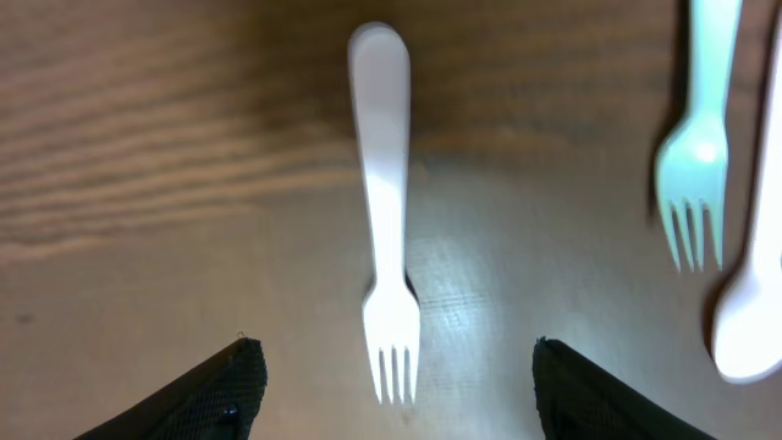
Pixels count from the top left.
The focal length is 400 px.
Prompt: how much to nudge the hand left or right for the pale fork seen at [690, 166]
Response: Roughly 11.7 cm right.

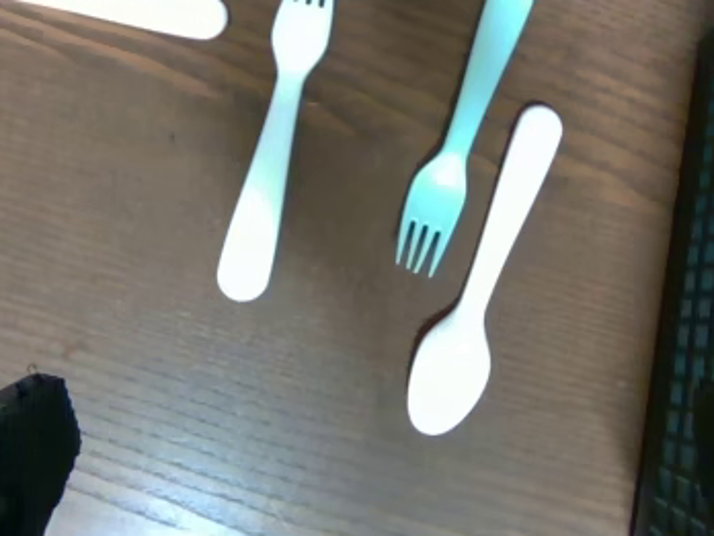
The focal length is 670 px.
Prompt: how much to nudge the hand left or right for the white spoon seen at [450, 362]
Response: Roughly 3.3 cm right.

